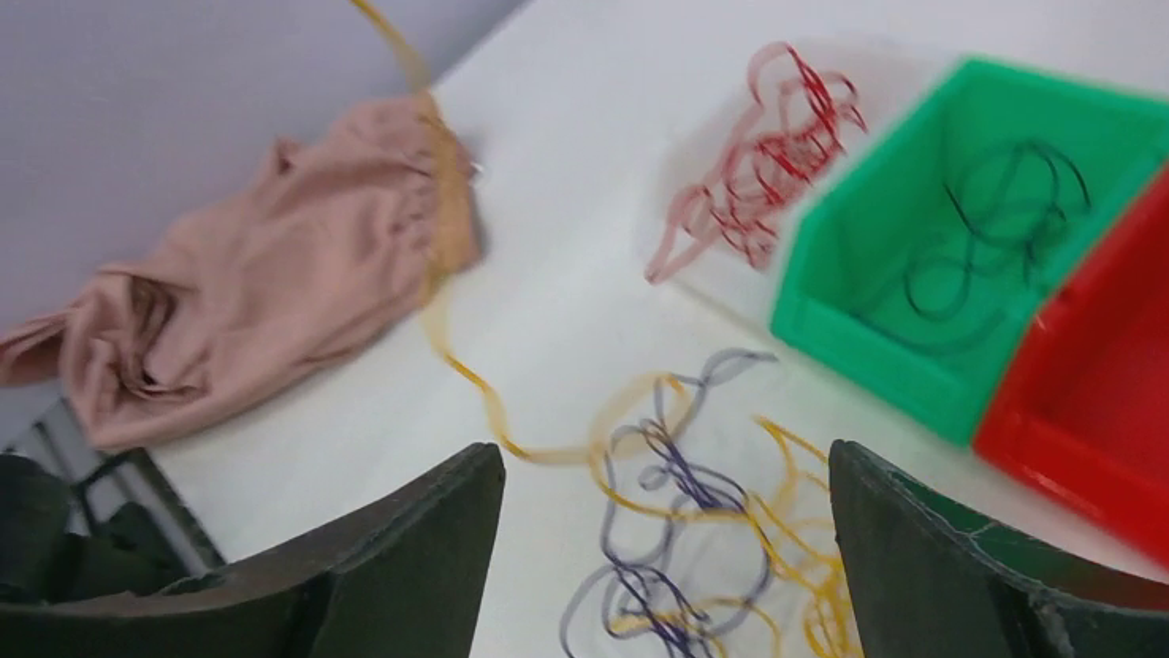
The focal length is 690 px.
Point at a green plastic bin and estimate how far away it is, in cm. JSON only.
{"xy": [944, 238], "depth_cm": 39.5}
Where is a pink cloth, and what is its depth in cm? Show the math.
Pixel: (277, 279)
Edges: (79, 416), (433, 165)
Size in pixels = sqrt((433 - 79)**2 + (416 - 165)**2) = 434 px
Physical size ~ 34.2 cm
Depth = focal length * physical size / size in pixels = 690 * 34.2 / 434 = 54.4 cm
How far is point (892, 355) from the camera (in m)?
0.322
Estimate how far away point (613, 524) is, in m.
0.371
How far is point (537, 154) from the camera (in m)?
0.599
